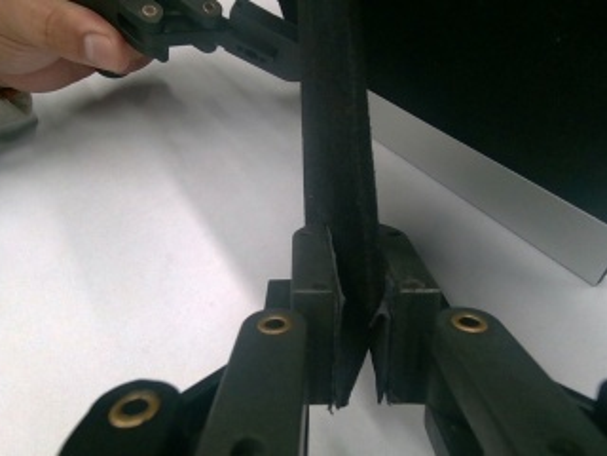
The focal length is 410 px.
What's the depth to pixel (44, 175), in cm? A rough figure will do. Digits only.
23

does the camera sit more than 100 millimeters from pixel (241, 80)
yep

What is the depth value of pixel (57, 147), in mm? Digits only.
248

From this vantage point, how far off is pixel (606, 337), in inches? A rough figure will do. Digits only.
5

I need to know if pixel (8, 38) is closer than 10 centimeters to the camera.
nope

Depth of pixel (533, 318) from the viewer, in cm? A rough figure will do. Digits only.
13

